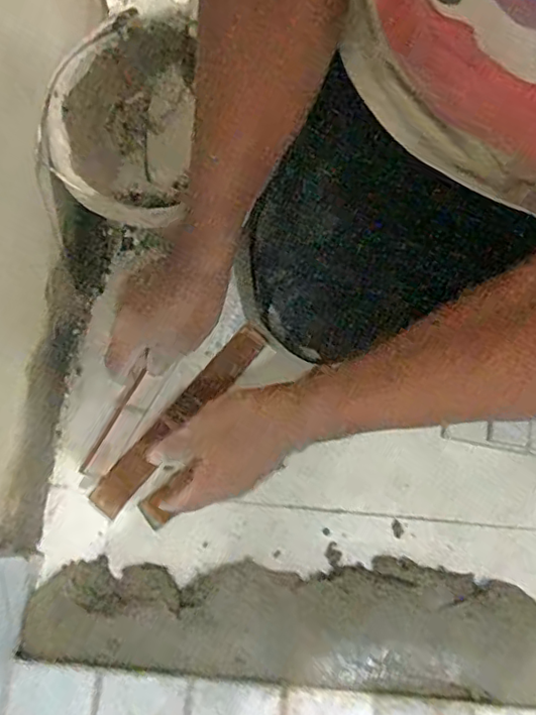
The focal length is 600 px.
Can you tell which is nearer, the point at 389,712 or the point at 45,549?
the point at 389,712

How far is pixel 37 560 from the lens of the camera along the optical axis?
0.59 m

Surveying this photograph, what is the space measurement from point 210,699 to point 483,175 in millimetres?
499

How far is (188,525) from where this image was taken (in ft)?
2.02

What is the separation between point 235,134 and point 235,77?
40mm

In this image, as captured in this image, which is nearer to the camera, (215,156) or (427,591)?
(215,156)

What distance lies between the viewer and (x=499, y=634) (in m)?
0.56

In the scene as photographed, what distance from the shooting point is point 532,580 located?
586 mm

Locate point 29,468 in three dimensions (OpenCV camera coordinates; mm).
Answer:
(-239, 111, 592)

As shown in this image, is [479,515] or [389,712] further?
[479,515]

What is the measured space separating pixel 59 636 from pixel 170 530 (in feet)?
0.45

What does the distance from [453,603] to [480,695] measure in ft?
0.25

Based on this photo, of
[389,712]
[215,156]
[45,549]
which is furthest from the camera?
[45,549]

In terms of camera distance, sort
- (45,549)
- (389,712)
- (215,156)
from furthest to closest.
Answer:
(45,549) → (389,712) → (215,156)

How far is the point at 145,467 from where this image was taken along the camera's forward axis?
0.62m

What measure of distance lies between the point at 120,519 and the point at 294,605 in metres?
0.19

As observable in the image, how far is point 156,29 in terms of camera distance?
0.62 m

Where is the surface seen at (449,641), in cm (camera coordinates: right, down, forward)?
(16.7, 26.2, 55.8)

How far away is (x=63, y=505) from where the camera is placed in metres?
0.61

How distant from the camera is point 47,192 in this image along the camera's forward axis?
0.58m

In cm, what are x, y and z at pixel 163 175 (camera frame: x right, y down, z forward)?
(-11.8, -20.4, 66.4)

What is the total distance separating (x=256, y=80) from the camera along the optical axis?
1.387 feet

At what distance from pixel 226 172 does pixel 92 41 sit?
258 mm
